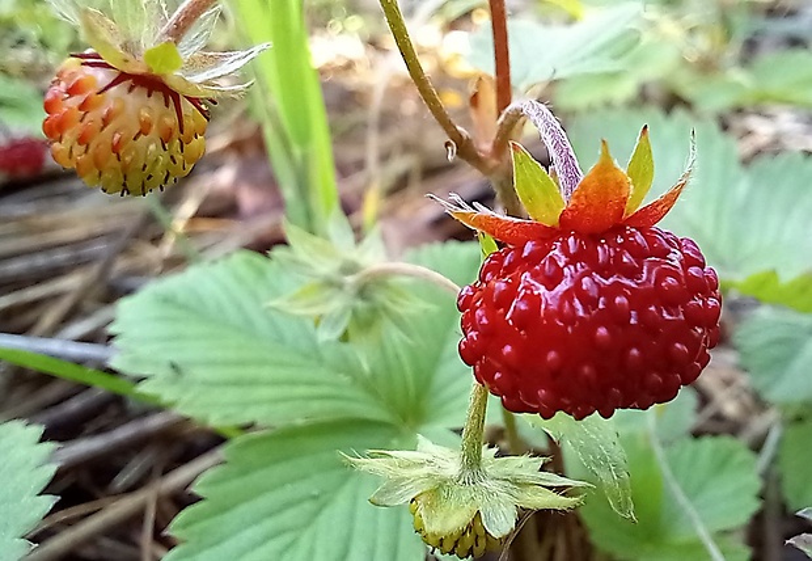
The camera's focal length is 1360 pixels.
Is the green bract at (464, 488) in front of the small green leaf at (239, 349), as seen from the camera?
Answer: yes
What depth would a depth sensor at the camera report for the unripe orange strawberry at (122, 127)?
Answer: ~0.072 m
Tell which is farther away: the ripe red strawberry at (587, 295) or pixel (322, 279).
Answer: pixel (322, 279)
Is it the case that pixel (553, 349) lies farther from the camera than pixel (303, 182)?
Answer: no
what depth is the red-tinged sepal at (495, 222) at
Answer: ~0.068 m
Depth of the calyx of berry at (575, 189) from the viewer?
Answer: ~0.067 m
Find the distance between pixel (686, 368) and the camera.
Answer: ~0.065 m
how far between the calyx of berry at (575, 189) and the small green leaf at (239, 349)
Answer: ~0.037 m
